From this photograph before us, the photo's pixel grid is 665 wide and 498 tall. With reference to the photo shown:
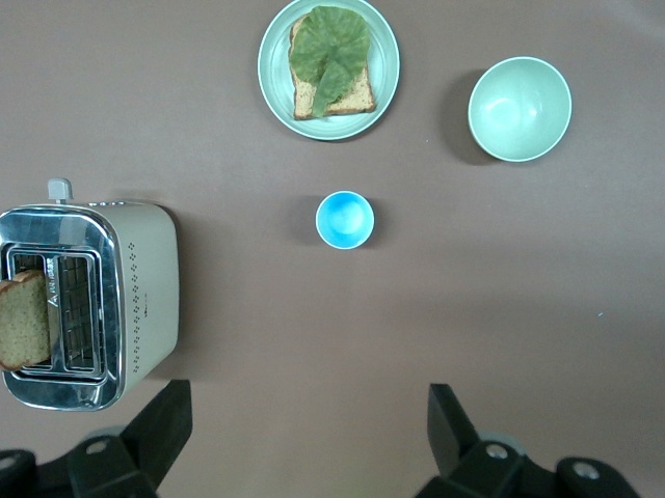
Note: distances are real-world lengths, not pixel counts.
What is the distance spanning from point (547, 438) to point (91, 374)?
680mm

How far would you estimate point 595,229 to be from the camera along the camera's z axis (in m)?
0.600

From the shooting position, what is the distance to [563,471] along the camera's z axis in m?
0.096

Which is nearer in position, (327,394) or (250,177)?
(250,177)

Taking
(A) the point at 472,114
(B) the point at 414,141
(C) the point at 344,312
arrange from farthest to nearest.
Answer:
(C) the point at 344,312, (B) the point at 414,141, (A) the point at 472,114

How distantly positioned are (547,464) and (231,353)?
0.551 m

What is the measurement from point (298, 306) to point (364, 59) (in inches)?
14.78

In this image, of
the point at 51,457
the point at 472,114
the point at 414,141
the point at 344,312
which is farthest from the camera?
the point at 51,457

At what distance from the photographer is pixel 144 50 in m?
0.588

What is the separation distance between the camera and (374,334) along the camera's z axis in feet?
2.097

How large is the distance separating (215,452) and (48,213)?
46.8cm

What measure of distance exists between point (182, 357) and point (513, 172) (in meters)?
0.595

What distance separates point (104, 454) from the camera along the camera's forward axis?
10.2cm

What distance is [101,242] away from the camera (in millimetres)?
448

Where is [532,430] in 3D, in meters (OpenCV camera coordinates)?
(0.321, 0.289, 0.651)

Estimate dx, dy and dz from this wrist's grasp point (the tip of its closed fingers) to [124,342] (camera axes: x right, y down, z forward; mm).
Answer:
(-242, 45, 313)

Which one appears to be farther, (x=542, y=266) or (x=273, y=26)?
(x=542, y=266)

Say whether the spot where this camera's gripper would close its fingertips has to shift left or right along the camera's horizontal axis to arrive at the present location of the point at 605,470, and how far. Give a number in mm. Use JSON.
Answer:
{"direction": "right", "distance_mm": 74}

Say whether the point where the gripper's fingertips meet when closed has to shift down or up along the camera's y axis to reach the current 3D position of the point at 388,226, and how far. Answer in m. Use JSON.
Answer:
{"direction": "up", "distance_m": 0.103}

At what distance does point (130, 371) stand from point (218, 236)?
0.753 feet

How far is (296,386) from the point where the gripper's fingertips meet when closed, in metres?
0.520

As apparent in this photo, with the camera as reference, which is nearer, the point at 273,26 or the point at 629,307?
the point at 273,26

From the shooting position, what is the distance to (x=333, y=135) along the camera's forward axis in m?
0.580

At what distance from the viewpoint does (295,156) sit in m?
0.604

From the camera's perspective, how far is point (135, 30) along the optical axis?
58.5 centimetres

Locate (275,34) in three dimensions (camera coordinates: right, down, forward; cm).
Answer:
(-8.5, -30.9, 56.5)

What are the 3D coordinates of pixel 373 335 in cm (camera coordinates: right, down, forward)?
(6.0, 13.1, 64.0)
